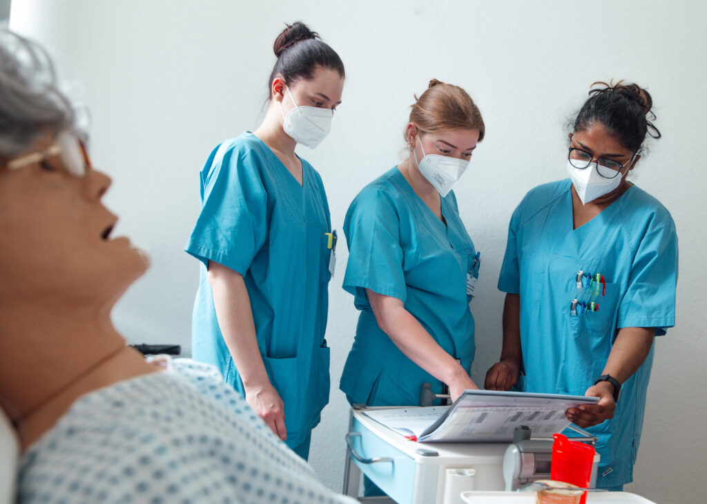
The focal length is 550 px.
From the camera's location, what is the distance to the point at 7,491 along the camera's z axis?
42cm

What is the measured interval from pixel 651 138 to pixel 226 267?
4.27ft

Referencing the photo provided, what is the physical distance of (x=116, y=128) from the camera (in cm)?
177

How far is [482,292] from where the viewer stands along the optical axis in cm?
183

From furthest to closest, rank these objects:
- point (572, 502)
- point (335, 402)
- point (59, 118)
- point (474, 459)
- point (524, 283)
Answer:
point (335, 402) → point (524, 283) → point (474, 459) → point (572, 502) → point (59, 118)

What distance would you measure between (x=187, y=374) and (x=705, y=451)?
1.65 meters

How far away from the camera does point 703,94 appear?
5.40 feet

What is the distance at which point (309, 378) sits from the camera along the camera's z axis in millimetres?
1347

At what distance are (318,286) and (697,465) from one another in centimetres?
130

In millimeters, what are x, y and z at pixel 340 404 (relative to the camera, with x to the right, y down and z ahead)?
(-46, 519, 1885)

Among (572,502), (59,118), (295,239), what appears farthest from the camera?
(295,239)

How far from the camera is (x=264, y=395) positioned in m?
1.14

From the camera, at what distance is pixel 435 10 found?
1790 millimetres

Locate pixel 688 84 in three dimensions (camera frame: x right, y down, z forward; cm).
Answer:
(100, -50, 165)

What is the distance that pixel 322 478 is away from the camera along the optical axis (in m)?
1.90

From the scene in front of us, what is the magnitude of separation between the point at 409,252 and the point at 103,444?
39.8 inches

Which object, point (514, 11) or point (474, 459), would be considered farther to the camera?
point (514, 11)

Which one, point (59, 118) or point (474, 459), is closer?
point (59, 118)

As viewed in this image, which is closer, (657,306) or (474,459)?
(474,459)

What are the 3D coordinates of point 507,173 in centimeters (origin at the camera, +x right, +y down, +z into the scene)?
(49, -25, 179)

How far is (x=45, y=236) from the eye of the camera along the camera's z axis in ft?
1.77

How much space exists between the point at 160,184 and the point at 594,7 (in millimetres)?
1470

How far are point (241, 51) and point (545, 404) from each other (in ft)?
4.70
